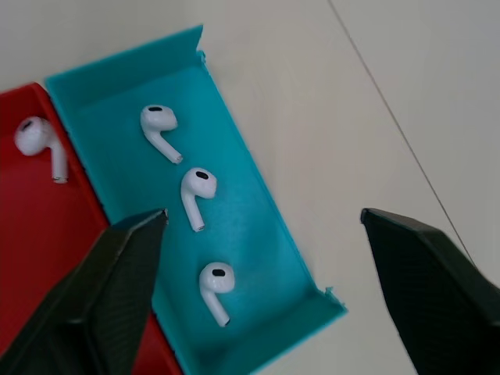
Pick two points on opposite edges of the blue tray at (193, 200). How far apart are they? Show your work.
Real size ~ 19.4 cm
Opposite edges: (119, 54), (273, 358)
Apparent size = sqrt((273 - 119)**2 + (358 - 54)**2) = 341 px
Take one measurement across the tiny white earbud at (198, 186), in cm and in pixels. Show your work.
Real size ~ 3.4 cm
Opposite edges: (188, 218), (204, 169)
Apparent size = sqrt((204 - 188)**2 + (218 - 169)**2) = 52 px
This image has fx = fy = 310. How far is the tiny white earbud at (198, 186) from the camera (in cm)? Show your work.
Distance from the camera = focal length * real size / apparent size = 310 * 3.4 / 52 = 20.3 cm
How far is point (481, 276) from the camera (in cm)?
6.2
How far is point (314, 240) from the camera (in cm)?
22.7
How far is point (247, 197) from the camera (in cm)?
22.1
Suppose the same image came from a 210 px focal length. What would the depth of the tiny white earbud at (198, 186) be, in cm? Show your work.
Distance from the camera = focal length * real size / apparent size = 210 * 3.4 / 52 = 13.7 cm
